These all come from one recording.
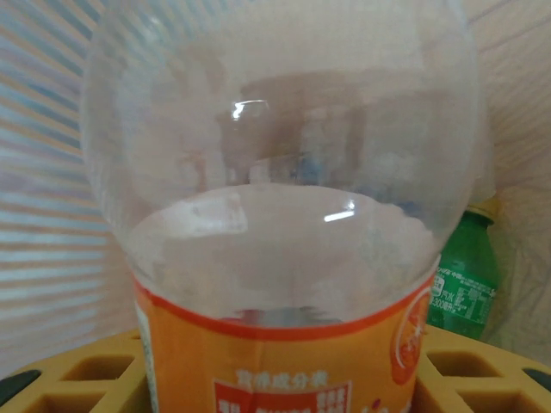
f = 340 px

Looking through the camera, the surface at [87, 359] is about 0.069 m away.
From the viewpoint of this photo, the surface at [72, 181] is 0.346 m away.
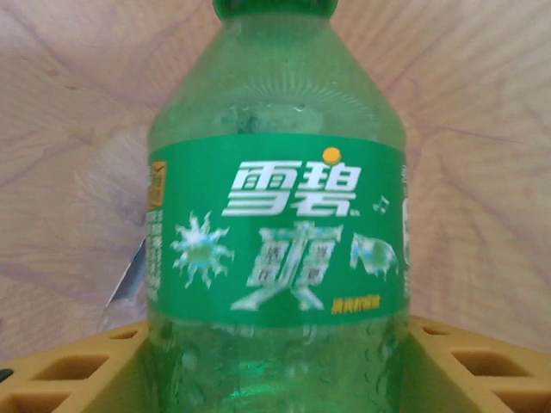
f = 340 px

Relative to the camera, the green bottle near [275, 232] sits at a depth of 0.061 m.
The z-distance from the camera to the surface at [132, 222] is 0.253 m.
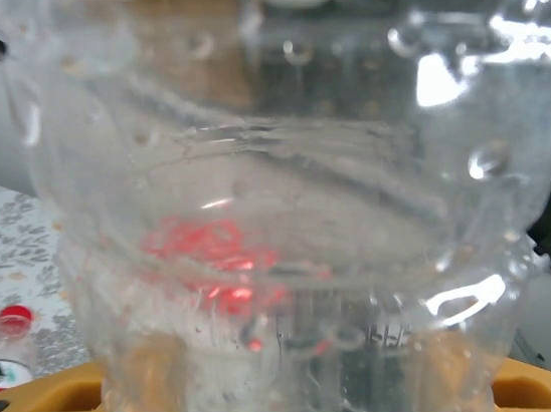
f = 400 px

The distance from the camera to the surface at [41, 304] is 0.488 m.
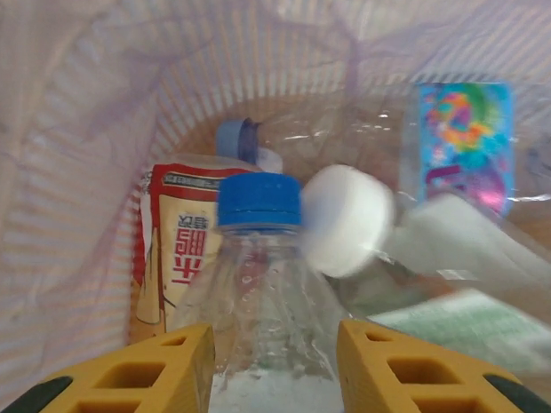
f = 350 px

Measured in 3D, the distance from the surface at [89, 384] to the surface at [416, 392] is 0.057 m.
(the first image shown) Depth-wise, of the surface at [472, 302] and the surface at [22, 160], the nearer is the surface at [472, 302].
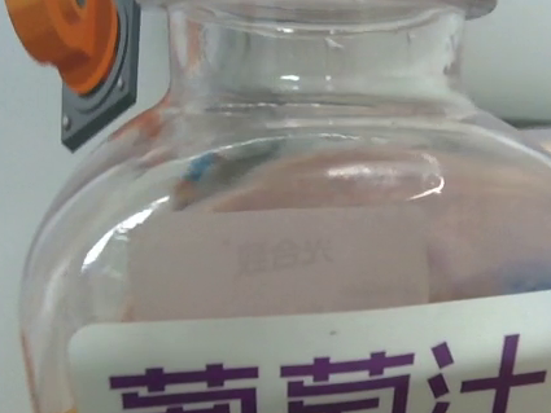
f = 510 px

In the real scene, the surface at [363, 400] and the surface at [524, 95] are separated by 0.502 m, point to point.
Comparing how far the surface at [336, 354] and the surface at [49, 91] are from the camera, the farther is the surface at [49, 91].
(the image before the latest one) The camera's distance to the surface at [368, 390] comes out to 0.065 m.
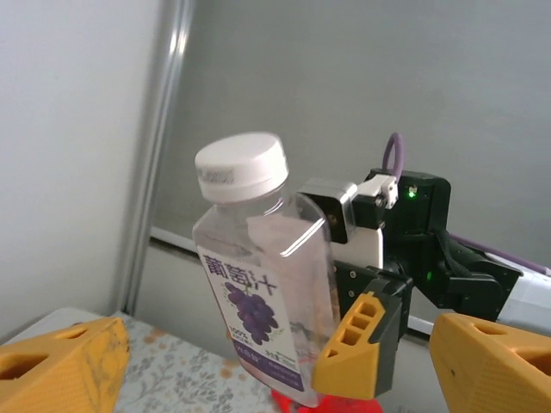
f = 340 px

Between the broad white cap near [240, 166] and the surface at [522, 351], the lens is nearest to the surface at [522, 351].
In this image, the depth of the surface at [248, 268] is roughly 0.152 m.
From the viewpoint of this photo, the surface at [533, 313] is 0.319 m away.
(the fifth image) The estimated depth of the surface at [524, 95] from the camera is 0.483 m.
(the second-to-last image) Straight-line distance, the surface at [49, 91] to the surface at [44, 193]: 0.053 m.
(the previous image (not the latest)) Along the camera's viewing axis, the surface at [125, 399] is 0.055 m out.
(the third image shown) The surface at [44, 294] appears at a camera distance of 0.502 m.
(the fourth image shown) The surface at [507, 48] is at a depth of 0.155 m.
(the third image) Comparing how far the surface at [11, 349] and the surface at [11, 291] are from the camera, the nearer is the surface at [11, 349].
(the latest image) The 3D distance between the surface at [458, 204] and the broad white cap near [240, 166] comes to 0.707 m.
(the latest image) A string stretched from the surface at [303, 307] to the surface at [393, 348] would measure 0.074 m.
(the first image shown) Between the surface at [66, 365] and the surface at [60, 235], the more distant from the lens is the surface at [60, 235].
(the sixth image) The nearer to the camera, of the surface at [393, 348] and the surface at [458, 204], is the surface at [393, 348].
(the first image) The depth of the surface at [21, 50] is 0.295 m.
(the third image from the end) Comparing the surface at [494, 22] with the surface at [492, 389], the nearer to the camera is the surface at [492, 389].
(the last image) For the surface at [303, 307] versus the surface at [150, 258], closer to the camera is the surface at [303, 307].
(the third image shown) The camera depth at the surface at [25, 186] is 0.739 m.
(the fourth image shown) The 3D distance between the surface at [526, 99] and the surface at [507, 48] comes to 0.033 m.
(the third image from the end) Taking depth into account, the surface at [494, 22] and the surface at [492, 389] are 0.144 m apart.
